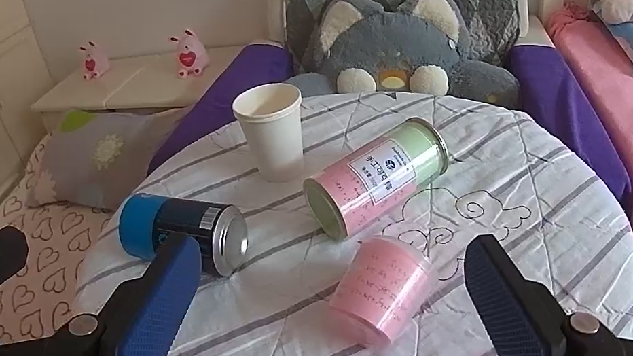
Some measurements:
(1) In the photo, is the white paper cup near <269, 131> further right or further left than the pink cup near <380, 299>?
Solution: left
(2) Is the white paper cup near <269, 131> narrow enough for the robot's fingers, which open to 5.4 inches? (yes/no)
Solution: yes
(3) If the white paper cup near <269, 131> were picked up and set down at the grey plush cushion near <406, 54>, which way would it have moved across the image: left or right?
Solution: right
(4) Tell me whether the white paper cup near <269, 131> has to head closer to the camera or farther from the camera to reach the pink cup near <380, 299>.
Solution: closer
